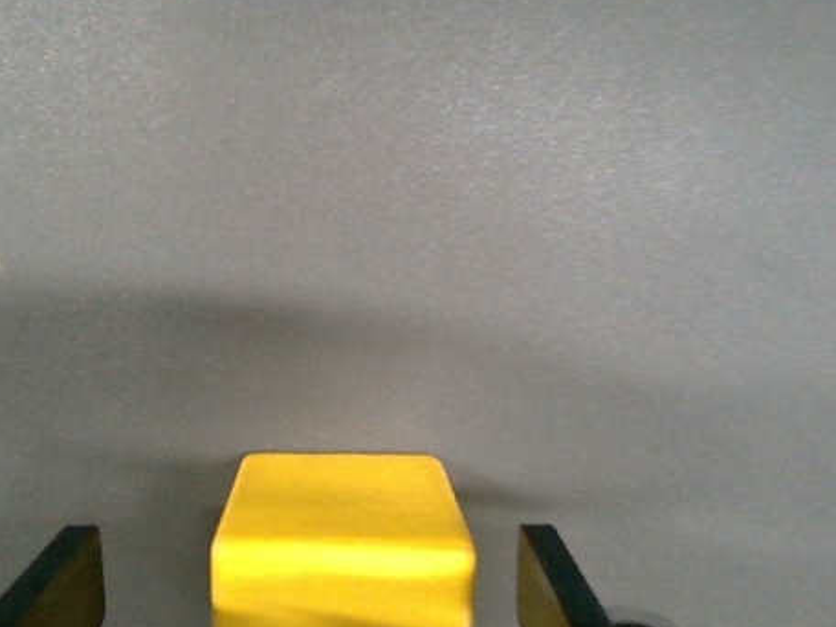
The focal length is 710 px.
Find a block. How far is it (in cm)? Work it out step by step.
Position in the image: (343, 554)
Endpoints: (213, 594), (470, 594)
Span in pixels = 470 − 213 = 257 px
Real span ≈ 4.6 cm
Depth = focal length × real span ÷ span in pixels = 710 × 4.6 ÷ 257 = 12.7 cm
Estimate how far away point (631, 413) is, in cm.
17.7
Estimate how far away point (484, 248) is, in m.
0.17
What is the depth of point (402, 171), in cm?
16.9
